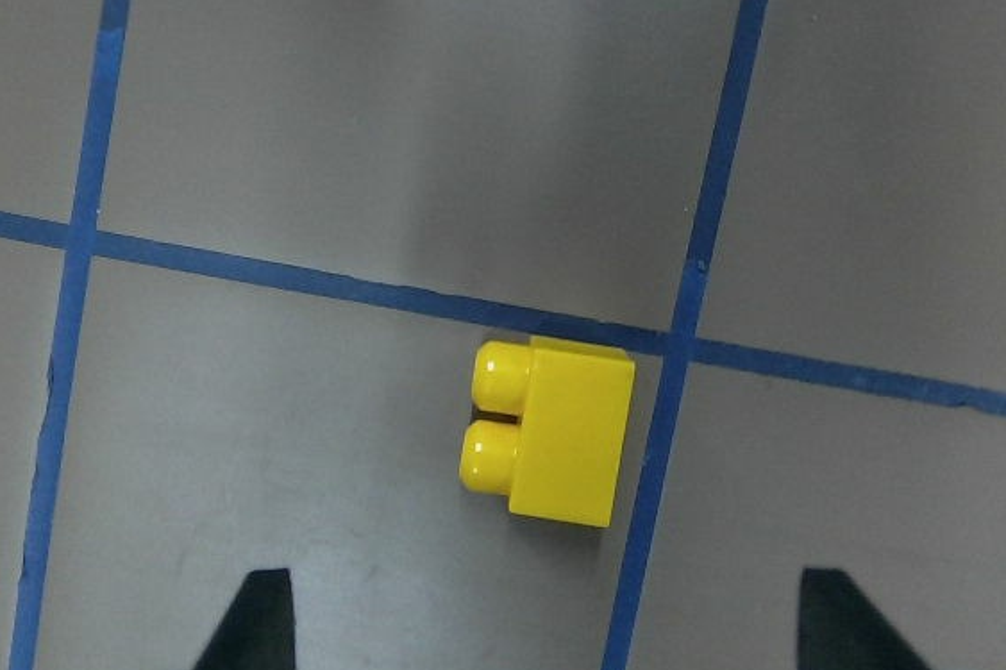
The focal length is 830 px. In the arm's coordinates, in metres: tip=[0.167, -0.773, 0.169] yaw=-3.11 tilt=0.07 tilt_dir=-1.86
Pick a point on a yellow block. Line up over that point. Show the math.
Yellow block: pixel (558, 435)
Going straight down, the gripper lands at: (516, 424)
Offset right in the image: about 0.015 m
Offset up in the image: about -0.003 m
Image right, in the arm's axes = (cos(yaw), sin(yaw)) = (cos(-3.11), sin(-3.11)) = (-1.000, -0.032)
Image up, in the arm's axes = (-sin(yaw), cos(yaw)) = (0.032, -1.000)
Move = offset right * image right + offset up * image up = 0.015 * (-1.000, -0.032) + (-0.003) * (0.032, -1.000) = (-0.015, 0.003) m
Target = tip + move = (0.167, -0.773) + (-0.015, 0.003) = (0.152, -0.770) m
Length of the move = sqrt((-0.015)^2 + 0.003^2) = 0.015 m
Lined up already (within 0.02 m)? 0.015 < 0.02, so yes
